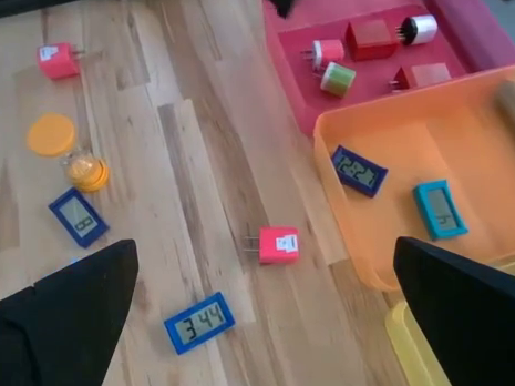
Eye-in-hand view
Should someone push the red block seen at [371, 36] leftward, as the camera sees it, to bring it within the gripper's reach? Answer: Yes
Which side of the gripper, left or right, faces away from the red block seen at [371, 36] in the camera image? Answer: Left
